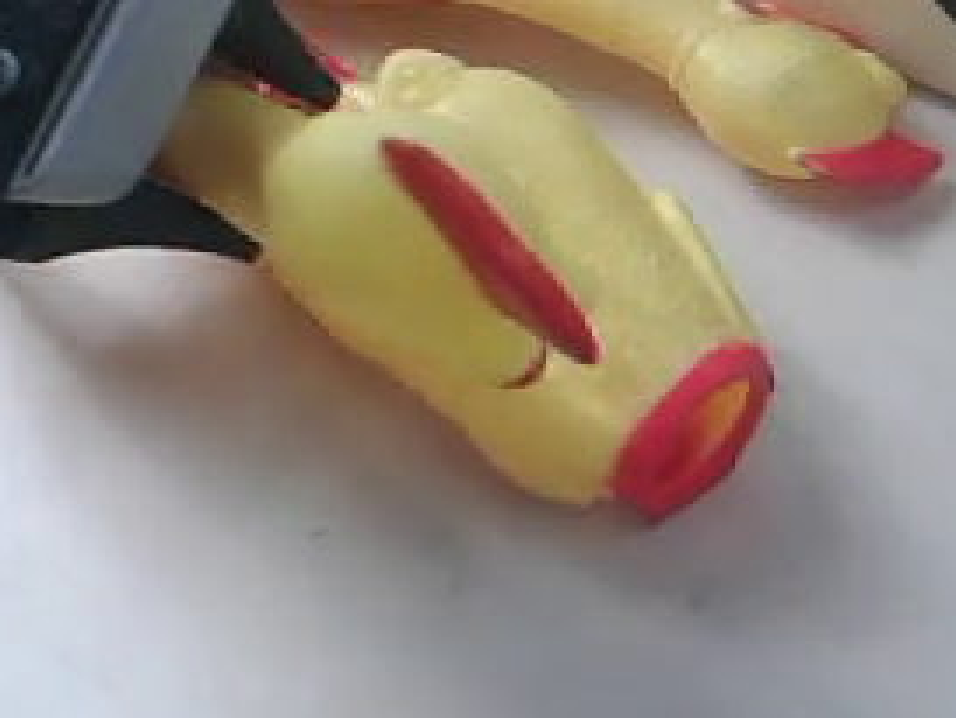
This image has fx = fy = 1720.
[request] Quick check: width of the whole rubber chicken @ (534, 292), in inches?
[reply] It's about 3.0 in across.
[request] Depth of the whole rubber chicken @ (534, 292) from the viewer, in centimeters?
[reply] I'd estimate 38.2 cm.
